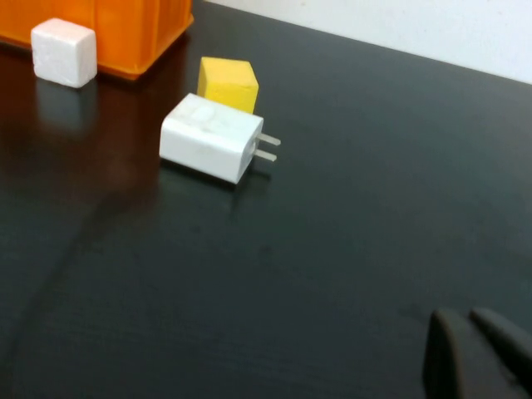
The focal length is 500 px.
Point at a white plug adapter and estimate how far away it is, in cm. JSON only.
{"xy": [212, 137], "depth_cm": 29.9}
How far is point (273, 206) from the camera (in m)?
0.31
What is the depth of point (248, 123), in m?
0.32
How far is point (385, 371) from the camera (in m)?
0.24
